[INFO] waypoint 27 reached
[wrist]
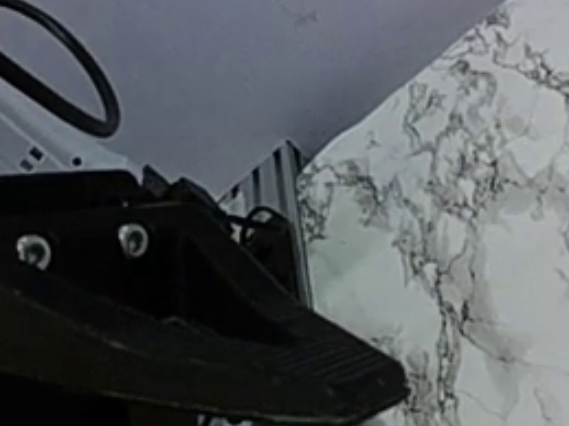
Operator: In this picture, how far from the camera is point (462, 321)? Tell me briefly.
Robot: About 41.5cm from the camera.
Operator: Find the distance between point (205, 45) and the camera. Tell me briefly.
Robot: About 69.0cm from the camera.
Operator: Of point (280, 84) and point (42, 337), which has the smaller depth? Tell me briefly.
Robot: The closer one is point (42, 337).
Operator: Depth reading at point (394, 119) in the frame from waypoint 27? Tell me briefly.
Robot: Roughly 62.1cm.
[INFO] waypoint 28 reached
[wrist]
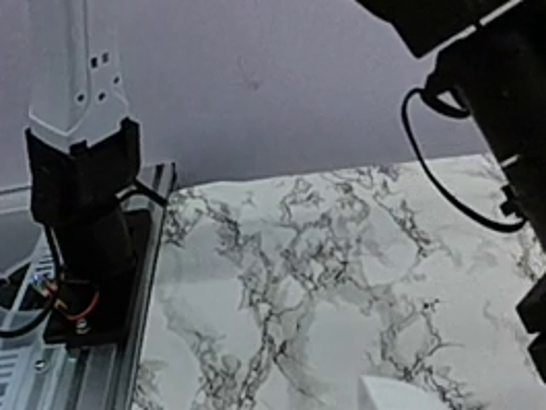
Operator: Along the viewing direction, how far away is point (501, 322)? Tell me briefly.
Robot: I'd estimate 49.0cm.
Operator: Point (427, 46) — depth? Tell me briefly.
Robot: I'd estimate 28.7cm.
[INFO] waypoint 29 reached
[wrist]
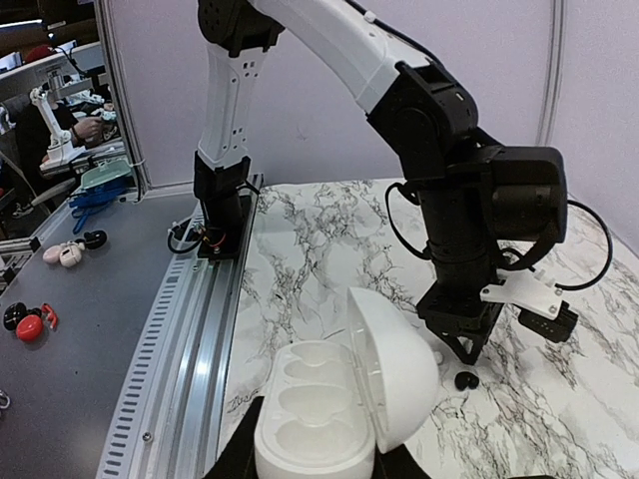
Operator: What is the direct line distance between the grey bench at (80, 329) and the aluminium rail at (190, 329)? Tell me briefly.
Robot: Around 17.9cm.
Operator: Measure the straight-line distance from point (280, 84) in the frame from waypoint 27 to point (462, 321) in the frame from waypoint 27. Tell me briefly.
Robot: Approximately 36.7cm.
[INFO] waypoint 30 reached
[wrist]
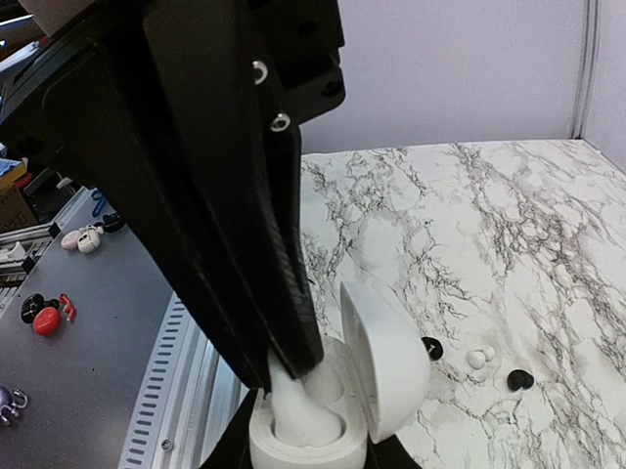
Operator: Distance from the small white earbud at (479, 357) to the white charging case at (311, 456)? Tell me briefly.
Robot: About 28.1cm apart.
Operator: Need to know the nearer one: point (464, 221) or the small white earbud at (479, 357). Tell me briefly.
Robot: The nearer one is the small white earbud at (479, 357).
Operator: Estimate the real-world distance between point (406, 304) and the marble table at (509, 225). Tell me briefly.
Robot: ~20.9cm
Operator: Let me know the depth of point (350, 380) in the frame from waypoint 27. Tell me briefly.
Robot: Roughly 9.2cm.
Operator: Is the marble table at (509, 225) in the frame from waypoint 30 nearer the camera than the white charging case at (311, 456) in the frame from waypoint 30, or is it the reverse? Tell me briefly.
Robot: the white charging case
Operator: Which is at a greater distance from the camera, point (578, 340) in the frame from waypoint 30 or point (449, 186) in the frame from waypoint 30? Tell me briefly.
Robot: Point (449, 186) in the frame from waypoint 30 is further.
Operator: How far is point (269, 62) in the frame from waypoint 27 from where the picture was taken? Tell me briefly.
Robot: Maybe 70.3cm.
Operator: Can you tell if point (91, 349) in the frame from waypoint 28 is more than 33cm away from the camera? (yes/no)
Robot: Yes.
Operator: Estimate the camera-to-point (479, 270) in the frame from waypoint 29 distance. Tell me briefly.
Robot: 27.3cm.
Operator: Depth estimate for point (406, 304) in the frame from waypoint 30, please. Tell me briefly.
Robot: It's about 35.0cm away.
